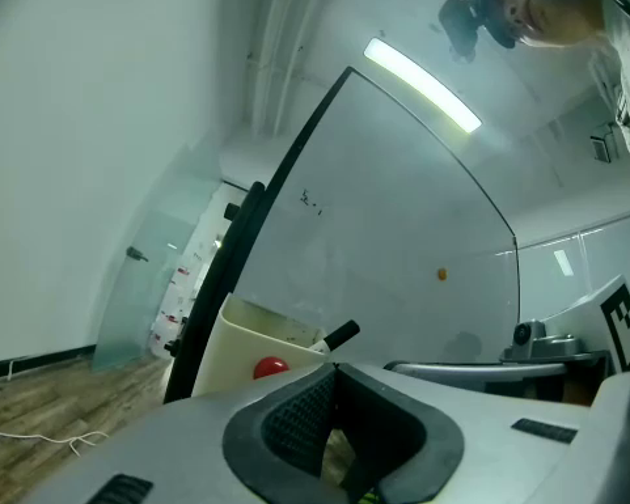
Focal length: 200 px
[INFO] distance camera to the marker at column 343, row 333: 7.8in.
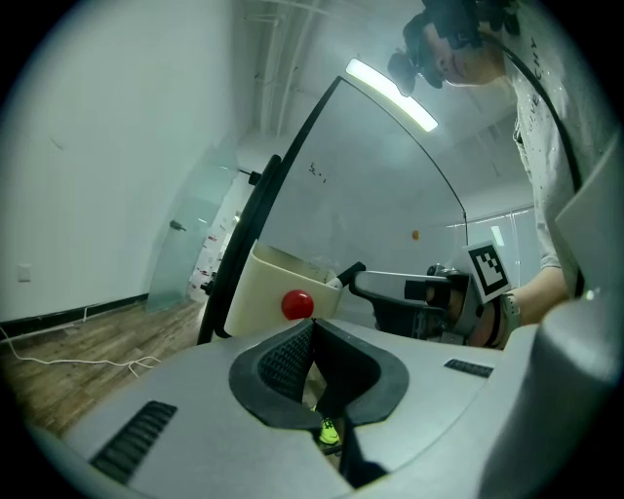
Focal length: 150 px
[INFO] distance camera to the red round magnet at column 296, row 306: 5.2in.
